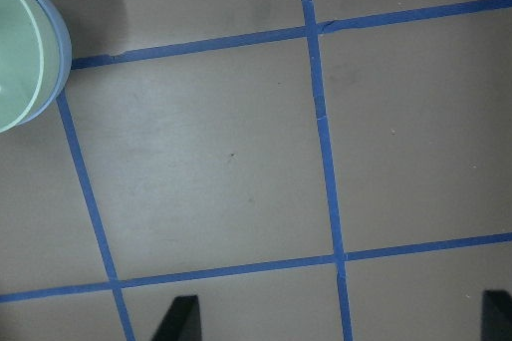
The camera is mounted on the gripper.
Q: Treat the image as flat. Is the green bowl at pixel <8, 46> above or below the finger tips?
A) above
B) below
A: A) above
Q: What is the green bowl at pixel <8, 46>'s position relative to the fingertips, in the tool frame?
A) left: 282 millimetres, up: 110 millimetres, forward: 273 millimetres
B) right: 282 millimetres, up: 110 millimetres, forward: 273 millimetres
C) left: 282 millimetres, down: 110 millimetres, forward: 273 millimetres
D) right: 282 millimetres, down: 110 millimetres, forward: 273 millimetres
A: A) left: 282 millimetres, up: 110 millimetres, forward: 273 millimetres
